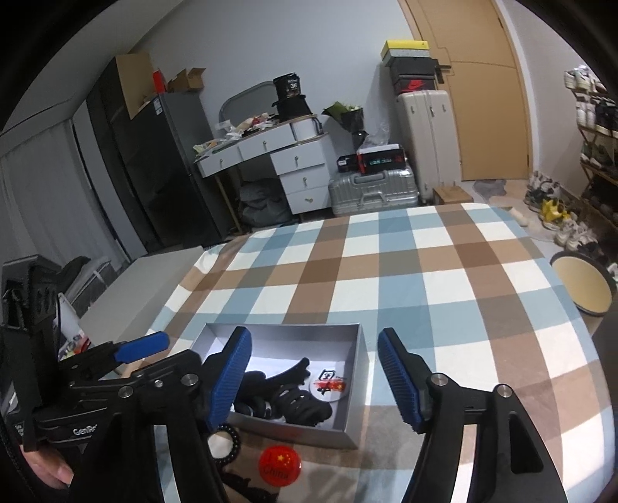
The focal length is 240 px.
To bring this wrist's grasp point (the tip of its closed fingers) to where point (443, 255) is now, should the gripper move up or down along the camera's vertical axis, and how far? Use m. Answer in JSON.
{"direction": "up", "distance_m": 0.058}

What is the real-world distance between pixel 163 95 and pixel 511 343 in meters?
2.221

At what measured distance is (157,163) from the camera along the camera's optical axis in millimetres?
1547

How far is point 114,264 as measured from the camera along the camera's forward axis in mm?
2300

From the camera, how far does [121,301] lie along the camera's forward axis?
1.463 feet

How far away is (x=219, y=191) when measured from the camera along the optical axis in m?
1.824

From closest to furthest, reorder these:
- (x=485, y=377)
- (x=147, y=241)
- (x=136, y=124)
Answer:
(x=485, y=377), (x=136, y=124), (x=147, y=241)

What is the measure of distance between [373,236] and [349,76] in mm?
1629

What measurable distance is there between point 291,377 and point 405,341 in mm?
125

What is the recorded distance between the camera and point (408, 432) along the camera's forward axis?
0.516 ft

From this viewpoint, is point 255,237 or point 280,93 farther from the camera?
point 280,93

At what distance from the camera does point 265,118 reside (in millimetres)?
1411

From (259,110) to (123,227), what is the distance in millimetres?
2143

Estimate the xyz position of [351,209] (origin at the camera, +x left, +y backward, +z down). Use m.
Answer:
(-0.190, -1.253, -0.319)

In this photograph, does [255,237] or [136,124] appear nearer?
[255,237]

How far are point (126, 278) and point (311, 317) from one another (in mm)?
646

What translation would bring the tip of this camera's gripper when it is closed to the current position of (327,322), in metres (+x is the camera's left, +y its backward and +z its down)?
(-0.014, -0.166, 0.031)

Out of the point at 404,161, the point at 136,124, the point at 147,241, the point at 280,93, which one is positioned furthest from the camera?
the point at 147,241

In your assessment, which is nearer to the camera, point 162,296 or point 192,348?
point 192,348

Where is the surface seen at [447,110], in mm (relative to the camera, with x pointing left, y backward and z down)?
(-727, -950, -872)

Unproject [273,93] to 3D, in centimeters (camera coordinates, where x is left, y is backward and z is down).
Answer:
(33.2, -145.9, -135.9)

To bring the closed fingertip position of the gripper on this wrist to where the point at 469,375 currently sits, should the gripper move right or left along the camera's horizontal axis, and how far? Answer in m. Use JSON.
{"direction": "right", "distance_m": 0.146}

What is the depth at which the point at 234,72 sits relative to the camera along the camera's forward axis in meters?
1.403

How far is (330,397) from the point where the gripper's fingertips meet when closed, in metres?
0.116

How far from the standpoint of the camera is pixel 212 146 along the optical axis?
1.531 m

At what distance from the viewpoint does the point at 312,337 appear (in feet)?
0.730

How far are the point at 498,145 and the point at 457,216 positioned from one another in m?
1.742
